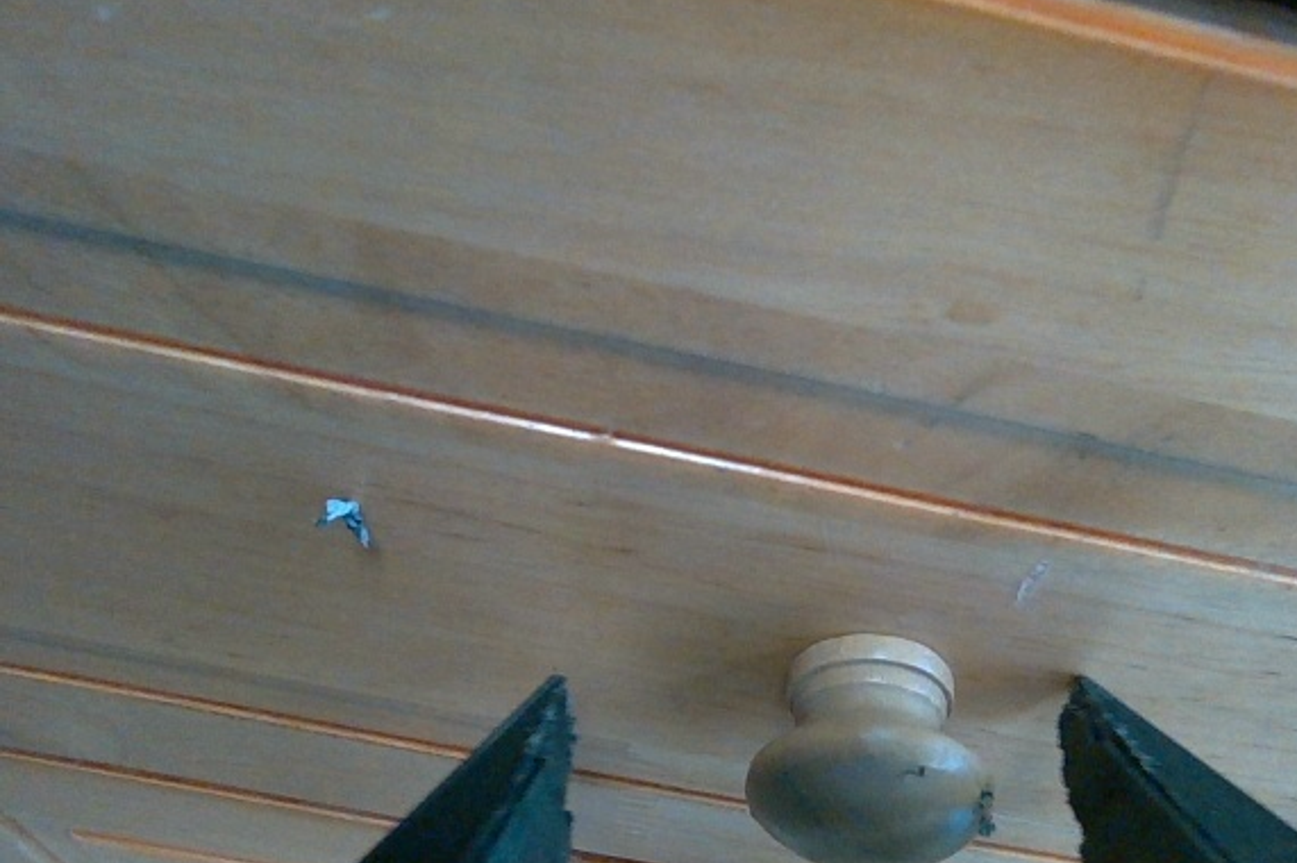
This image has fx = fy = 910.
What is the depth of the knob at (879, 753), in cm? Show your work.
Physical span ≈ 2.2 cm
Opposite edges: (757, 753), (973, 753)
Span in the image = 973 - 757 = 216 px
Depth = focal length × physical span / span in the image = 910 × 2.2 / 216 = 9.3 cm
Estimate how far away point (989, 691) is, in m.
0.104
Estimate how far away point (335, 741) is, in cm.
13.2
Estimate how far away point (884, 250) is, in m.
0.064
